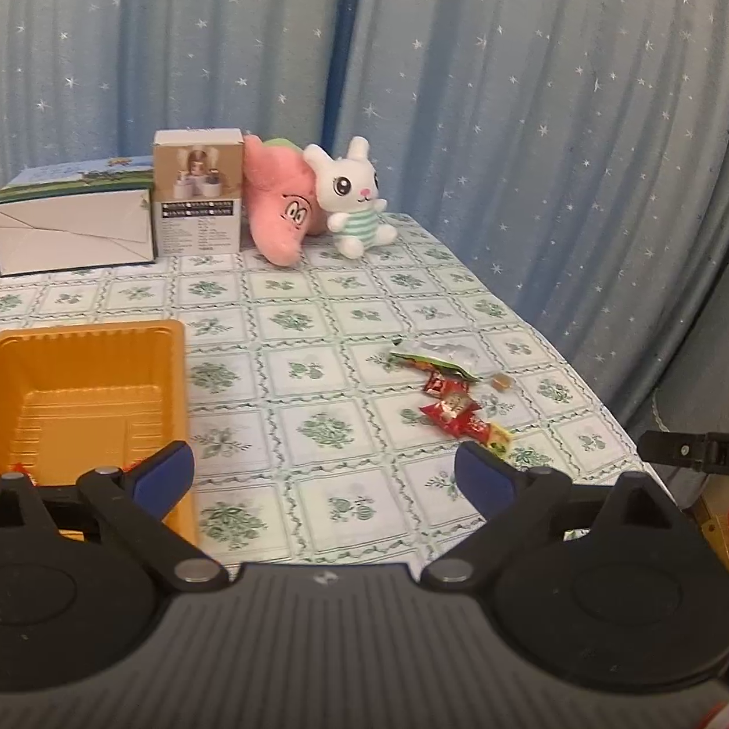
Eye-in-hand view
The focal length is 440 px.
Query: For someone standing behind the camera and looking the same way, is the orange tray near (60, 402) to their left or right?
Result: left
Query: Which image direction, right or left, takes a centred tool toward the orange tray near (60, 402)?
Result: left
